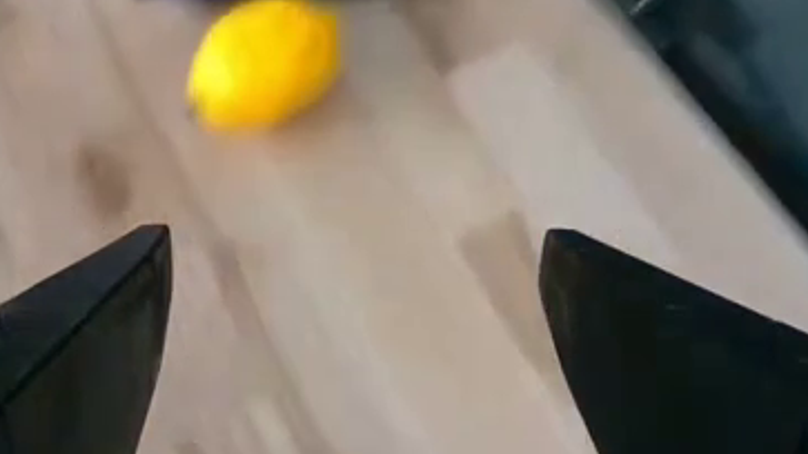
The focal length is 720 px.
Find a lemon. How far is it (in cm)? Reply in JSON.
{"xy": [263, 65], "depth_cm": 28.6}
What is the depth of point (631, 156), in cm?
31.3
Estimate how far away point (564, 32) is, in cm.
34.0
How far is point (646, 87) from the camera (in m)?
0.328
